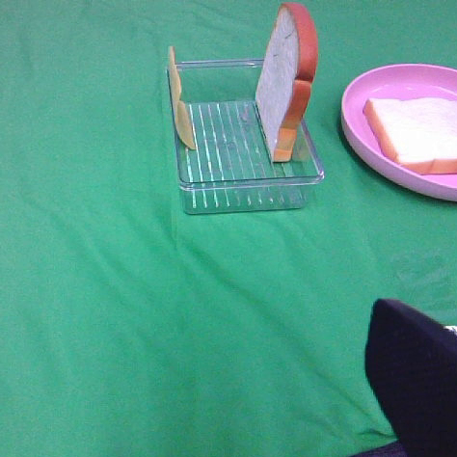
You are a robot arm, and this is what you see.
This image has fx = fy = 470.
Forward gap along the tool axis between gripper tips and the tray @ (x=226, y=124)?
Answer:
44.1cm
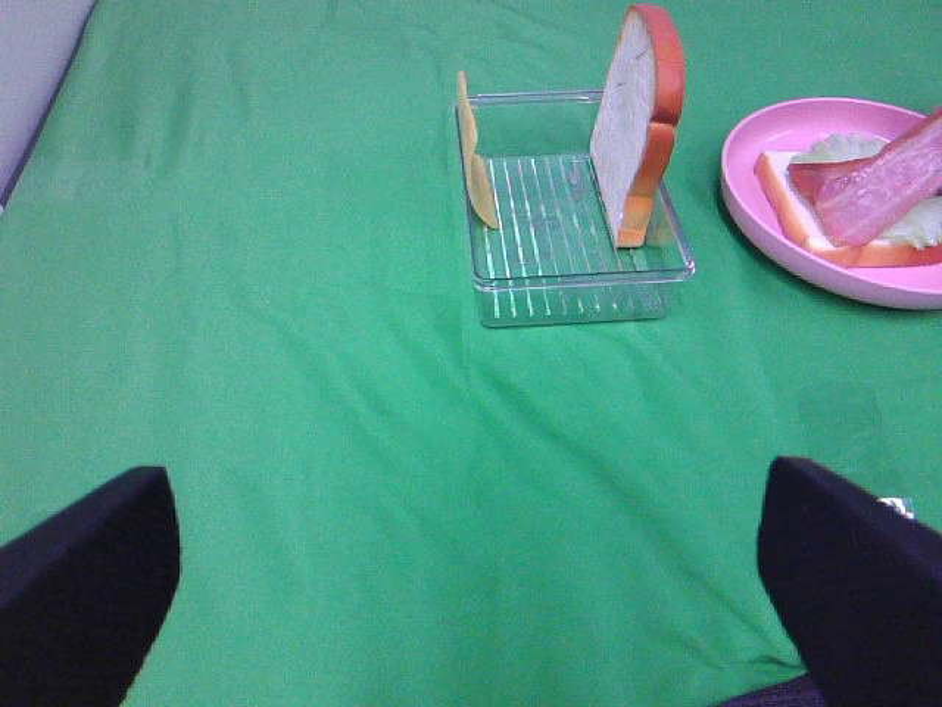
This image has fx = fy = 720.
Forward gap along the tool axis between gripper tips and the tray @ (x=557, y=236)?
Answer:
39.9cm
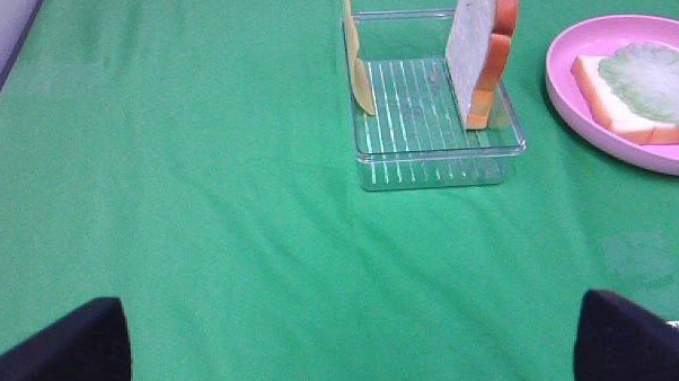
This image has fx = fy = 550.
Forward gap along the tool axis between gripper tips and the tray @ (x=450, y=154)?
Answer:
31.5cm
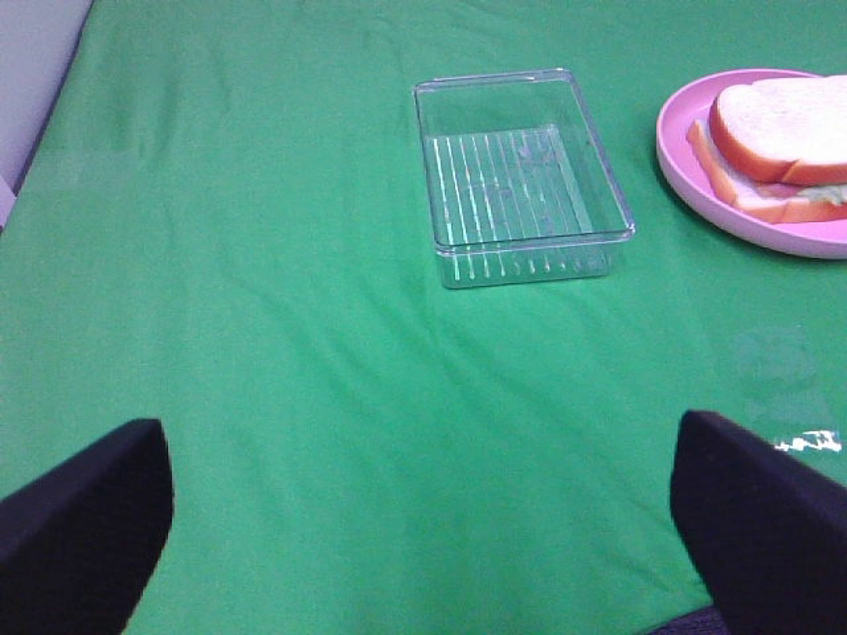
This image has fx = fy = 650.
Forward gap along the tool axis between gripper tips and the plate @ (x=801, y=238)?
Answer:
32.3cm
